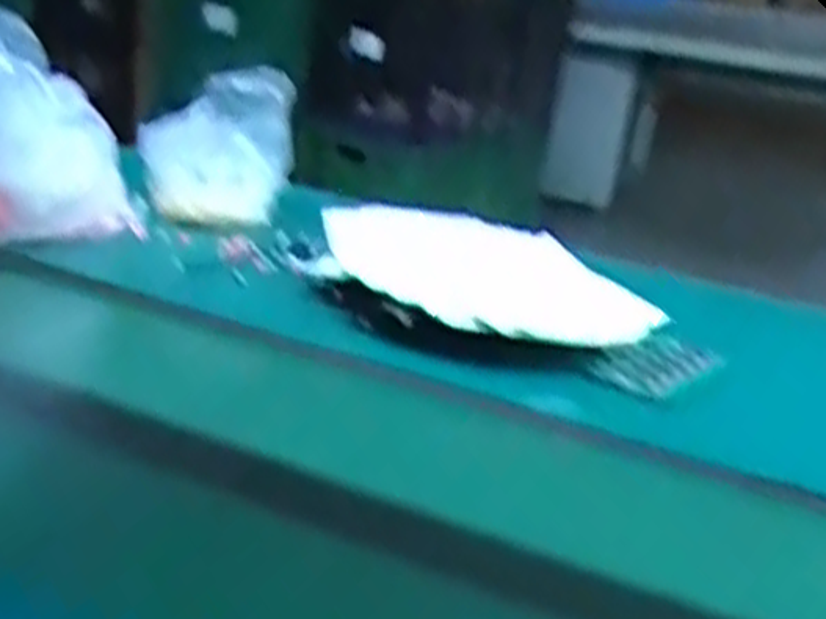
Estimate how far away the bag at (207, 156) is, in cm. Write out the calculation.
Edge pixels: (220, 71), (220, 228)
True span ≈ 18.1 cm
Apparent span = 228 - 71 = 157 px
Focal length ≈ 1160 px
Depth = focal length · true span / apparent span = 1160 · 18.1 / 157 = 133.7 cm
